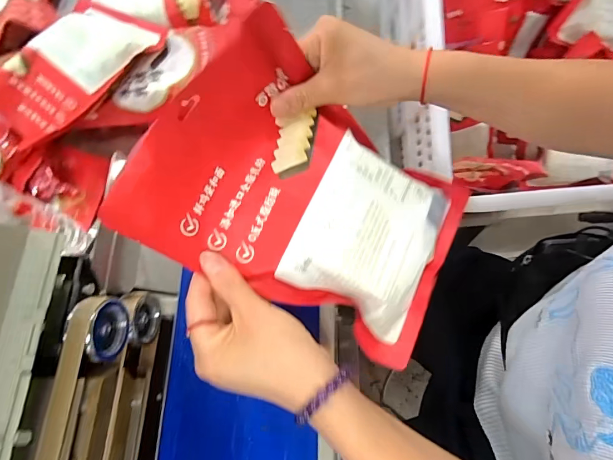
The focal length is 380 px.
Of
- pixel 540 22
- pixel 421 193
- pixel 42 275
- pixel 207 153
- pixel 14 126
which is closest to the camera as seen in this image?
pixel 42 275

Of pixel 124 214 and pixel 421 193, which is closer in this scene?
pixel 124 214

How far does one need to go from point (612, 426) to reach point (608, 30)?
666 millimetres

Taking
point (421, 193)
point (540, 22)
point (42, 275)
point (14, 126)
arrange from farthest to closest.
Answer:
point (540, 22)
point (14, 126)
point (421, 193)
point (42, 275)

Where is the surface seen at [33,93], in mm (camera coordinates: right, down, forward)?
(-371, -185, 549)

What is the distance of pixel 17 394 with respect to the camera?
0.227 m

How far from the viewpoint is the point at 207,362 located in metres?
0.255

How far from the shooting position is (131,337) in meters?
0.335

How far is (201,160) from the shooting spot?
29.3cm

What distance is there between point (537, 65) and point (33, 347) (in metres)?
0.428

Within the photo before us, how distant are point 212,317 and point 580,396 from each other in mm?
244

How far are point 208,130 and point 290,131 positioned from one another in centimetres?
6.8

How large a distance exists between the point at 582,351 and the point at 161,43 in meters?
0.634

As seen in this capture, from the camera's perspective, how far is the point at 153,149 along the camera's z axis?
264mm

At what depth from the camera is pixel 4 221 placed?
0.423 meters

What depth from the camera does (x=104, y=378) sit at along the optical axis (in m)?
0.294

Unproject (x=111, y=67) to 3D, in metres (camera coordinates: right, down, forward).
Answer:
(-0.273, -0.228, 0.562)

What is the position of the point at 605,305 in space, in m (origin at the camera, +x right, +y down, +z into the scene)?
(0.182, 0.046, 0.219)

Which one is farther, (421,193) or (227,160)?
(421,193)

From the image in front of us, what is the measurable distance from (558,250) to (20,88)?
0.703m

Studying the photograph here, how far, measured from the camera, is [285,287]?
304 millimetres

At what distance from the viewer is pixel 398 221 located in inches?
12.77

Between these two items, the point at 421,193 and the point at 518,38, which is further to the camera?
the point at 518,38
